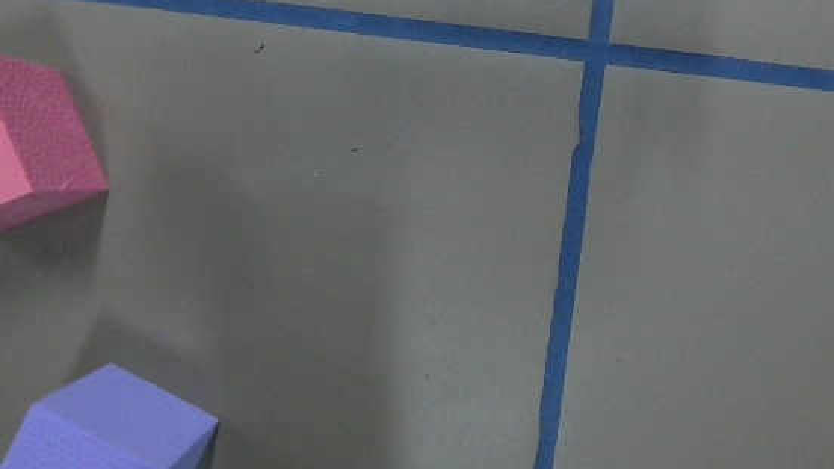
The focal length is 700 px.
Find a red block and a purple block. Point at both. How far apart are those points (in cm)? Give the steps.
Red block: pixel (52, 170), depth: about 29.0 cm
Purple block: pixel (106, 453), depth: about 27.6 cm
Offset across the image: about 11.7 cm
Depth offset = 29.0 - 27.6 = 1.4 cm
Straight-line distance = sqrt(offset across the image^2 + depth offset^2) = sqrt(11.7^2 + 1.4^2) = 11.8 cm
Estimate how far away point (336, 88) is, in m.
0.328
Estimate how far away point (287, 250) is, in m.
0.332
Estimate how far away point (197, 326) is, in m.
0.334
